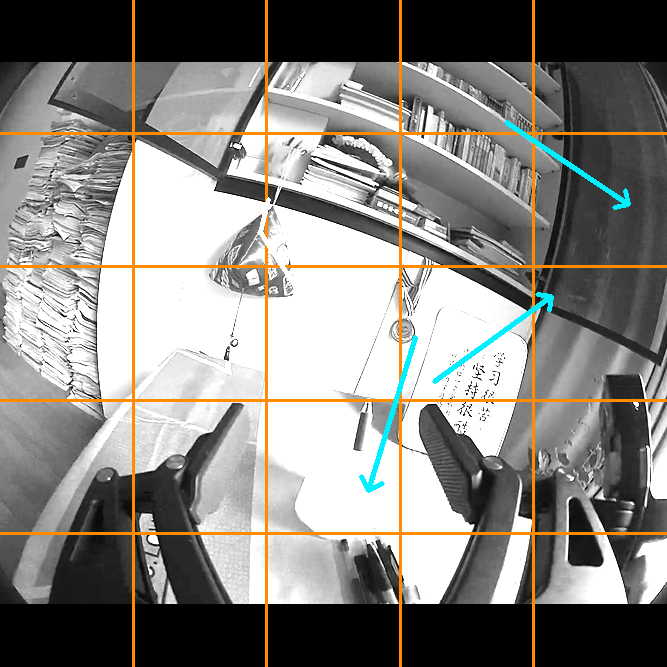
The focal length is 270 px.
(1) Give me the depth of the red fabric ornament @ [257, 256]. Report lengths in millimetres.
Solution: about 476 millimetres
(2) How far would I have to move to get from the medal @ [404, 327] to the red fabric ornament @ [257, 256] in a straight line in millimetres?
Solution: about 414 millimetres
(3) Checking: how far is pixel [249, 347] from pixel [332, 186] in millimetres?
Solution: about 471 millimetres
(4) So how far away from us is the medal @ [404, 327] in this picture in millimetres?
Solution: about 695 millimetres
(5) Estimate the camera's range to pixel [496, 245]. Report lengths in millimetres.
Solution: about 780 millimetres
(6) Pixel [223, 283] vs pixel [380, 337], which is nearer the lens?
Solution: pixel [223, 283]
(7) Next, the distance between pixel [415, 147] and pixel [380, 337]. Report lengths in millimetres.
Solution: about 564 millimetres
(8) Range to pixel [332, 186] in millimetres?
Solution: about 634 millimetres
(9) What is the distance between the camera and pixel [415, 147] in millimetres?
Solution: about 622 millimetres
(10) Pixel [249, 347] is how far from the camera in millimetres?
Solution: about 676 millimetres
